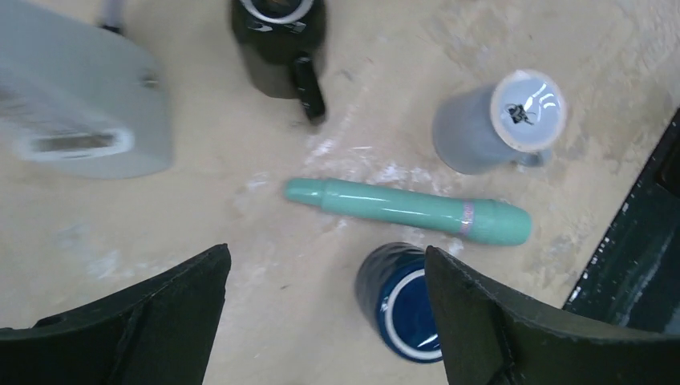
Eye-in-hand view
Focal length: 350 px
Input: As a shutter curtain closes across the frame starting from the left, which is hidden last, the black mug near (277,26) or the dark blue mug near (390,288)?
Output: the dark blue mug
Input: Reading the picture upward from its lower edge, which comes last, the dark blue mug near (390,288) or the black mug near (277,26)?
Output: the black mug
Input: To crop this photo so the black mug near (277,26) stays in but the dark blue mug near (390,288) is cut off, which side should I trim from, left or right?
Output: right
